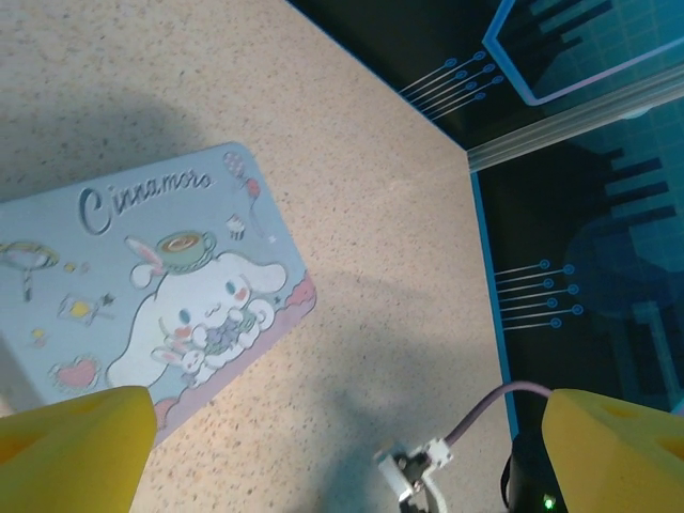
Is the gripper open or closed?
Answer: The gripper is open, with a wide gap between its yellow fingers.
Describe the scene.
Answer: A pale blue Cinnamoroll-themed item with rounded corners lies on a speckled beige surface, seen between two yellow gripper fingers. A purple cable with a small white fitting is near the bottom, and dark panels with blue circuit-like graphics stand on the right.
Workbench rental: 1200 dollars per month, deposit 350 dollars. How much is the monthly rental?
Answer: The monthly rental is 1200 dollars.
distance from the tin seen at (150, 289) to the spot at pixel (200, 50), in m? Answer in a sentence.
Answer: My estimate is 0.261 meters.
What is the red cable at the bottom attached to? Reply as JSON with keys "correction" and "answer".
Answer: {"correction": "The cable is purple, not red.", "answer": "a small white connector-like piece"}
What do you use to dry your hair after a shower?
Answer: A towel or hair dryer
